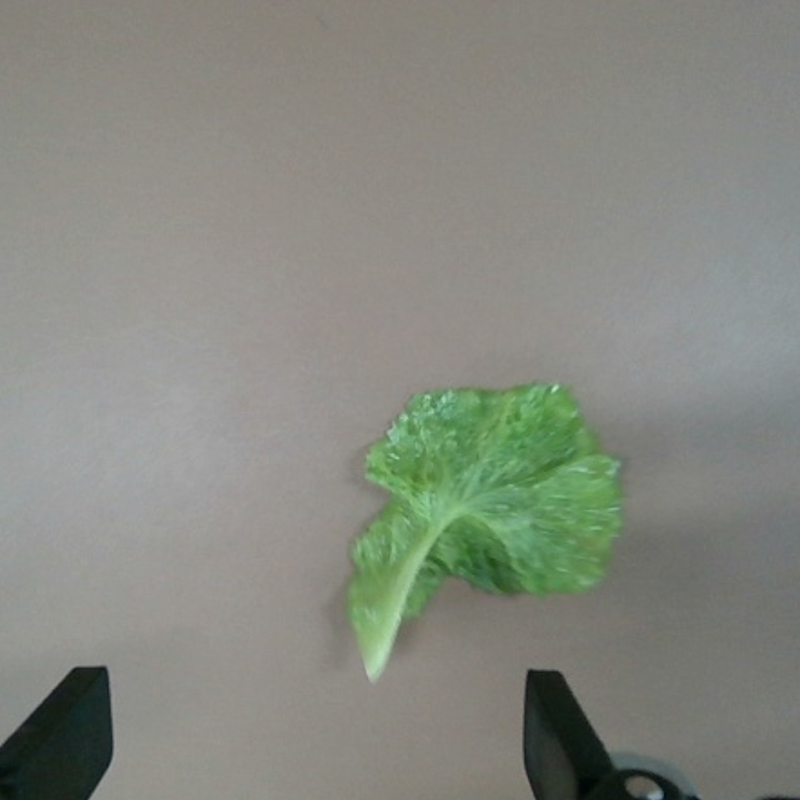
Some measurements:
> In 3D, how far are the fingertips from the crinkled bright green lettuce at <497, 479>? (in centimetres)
21.6 cm
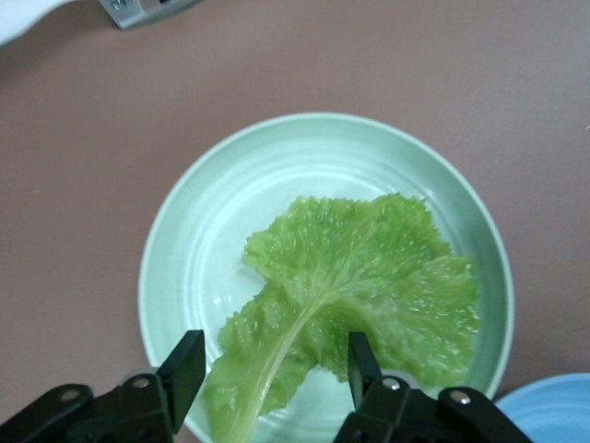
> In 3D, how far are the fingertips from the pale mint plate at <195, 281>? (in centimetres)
6.7 cm
